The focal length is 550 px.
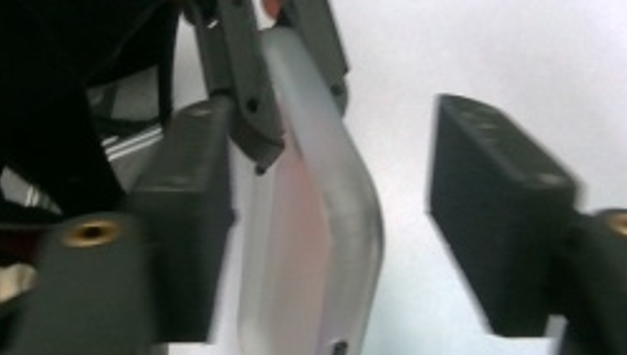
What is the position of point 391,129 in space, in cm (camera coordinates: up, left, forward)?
(2.9, -4.6, 32.6)

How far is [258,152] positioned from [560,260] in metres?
0.074

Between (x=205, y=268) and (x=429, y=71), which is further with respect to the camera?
(x=429, y=71)

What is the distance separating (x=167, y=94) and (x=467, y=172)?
0.363 m

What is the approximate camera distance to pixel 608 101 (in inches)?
11.25

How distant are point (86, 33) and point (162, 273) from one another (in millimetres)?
241

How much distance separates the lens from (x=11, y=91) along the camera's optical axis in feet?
1.045

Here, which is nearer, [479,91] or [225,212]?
[225,212]

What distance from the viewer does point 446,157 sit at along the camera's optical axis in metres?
0.102

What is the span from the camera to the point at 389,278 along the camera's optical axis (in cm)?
27.3

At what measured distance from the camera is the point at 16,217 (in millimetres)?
381

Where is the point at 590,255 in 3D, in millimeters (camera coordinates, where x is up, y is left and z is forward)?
(-10, -36, 72)

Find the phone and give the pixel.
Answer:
[323, 230]

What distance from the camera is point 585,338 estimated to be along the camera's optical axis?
0.071 metres

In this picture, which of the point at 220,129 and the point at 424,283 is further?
the point at 424,283

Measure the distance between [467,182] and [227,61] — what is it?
6.6cm

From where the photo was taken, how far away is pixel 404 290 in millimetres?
266

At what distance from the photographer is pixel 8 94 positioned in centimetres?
31.9
